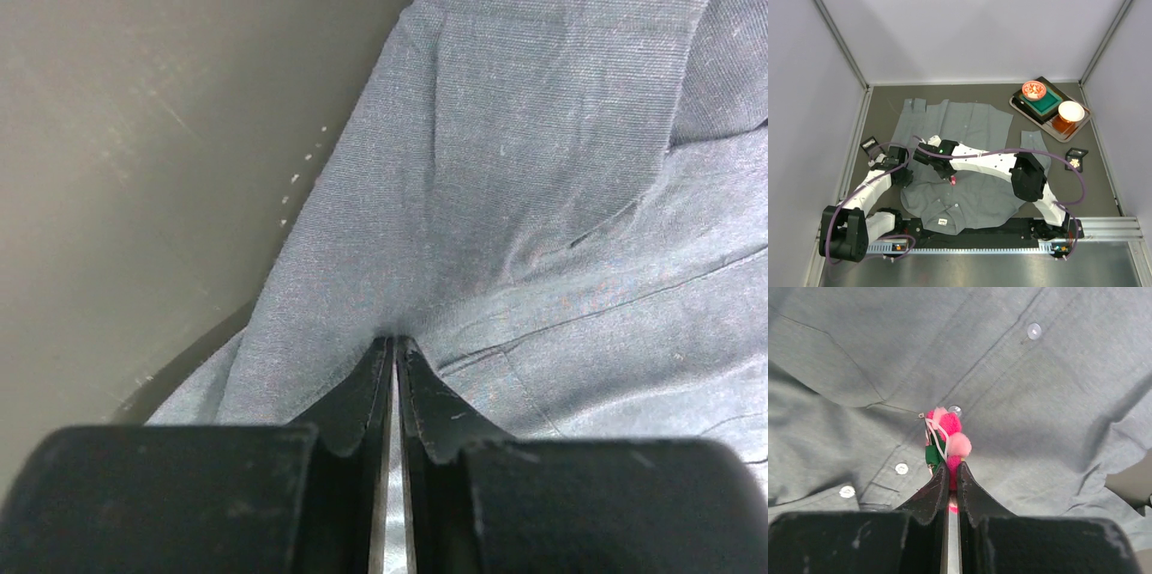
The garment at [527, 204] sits 121 mm from the camera.
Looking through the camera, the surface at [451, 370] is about 155 mm away.
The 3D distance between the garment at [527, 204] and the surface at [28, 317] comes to 133 mm.
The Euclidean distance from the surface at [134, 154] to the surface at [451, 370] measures 109 mm.
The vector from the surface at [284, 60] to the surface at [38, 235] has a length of 72 mm.
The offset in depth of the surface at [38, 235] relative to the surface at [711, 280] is -42 mm.
